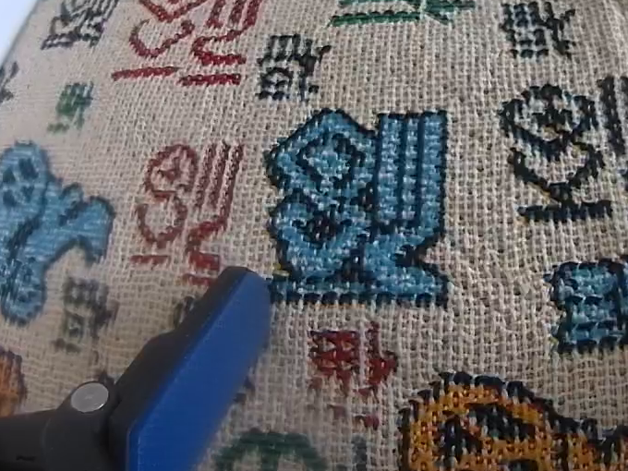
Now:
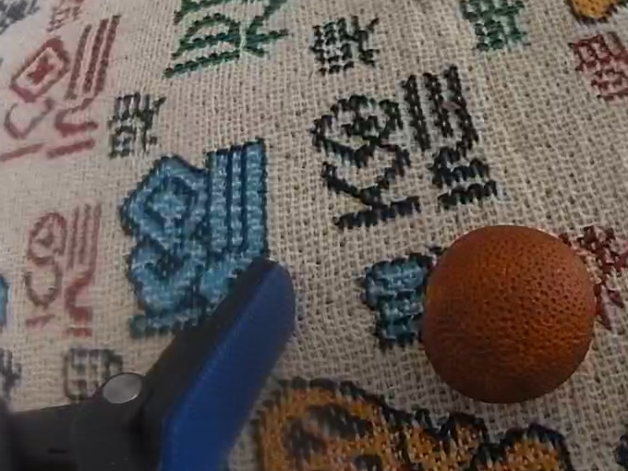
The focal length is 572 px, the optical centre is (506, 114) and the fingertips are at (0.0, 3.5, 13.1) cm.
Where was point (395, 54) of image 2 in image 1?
[593, 50]
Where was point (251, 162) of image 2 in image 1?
[430, 133]
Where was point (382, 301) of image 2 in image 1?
[570, 303]
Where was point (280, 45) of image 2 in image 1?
[466, 16]
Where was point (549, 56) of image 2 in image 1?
out of view
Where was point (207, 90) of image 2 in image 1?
[381, 47]
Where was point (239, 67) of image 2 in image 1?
[420, 30]
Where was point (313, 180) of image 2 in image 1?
[499, 165]
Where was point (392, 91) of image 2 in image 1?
[588, 88]
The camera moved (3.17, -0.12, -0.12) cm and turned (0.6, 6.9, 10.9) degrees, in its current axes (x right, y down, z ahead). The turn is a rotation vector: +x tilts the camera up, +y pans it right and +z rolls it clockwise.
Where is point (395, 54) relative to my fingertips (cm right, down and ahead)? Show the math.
Same point in image 1: (593, 50)
Lens distortion: small
With the camera's turn undone = (593, 50) rotated by (-0.6, -6.9, -10.9) degrees = (511, 48)
Shift in x = 511 - 395 = 116 px
Pixels from centre = 511 - 506 = 5 px
Depth = (focal length * move right - pixels from centre * move ahead) / shift = (572 * 3.17 - 5 * (-0.12)) / 116 = (1813.24 - (-0.6)) / 116 = 1813.84 / 116 = 15.6 cm
Right of the camera = (x - centre x) * depth / focal length = (395 - 506) * 15.6 / 572 = -3.0 cm
Down from the camera = (y - centre y) * depth / focal length = (54 - 114) * 15.6 / 572 = -1.6 cm
From the fingertips = (right, down, depth) - fingertips = (-3.0, -1.6, 15.6) - (0.0, 3.5, 13.1) = (-3.0, -5.1, 2.5) cm
Between the fingers? no
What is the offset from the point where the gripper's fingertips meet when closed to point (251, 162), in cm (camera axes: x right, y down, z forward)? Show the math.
Same point in image 1: (430, 133)
Lens distortion: too large to triangulate
Depth: about 13.5 cm
Right of the camera: about -6.5 cm
Down from the camera: about 1.2 cm
From the fingertips = (right, down, depth) - fingertips = (-6.5, 1.2, 13.5) - (0.0, 3.5, 13.1) = (-6.5, -2.3, 0.4) cm
Between the fingers? no
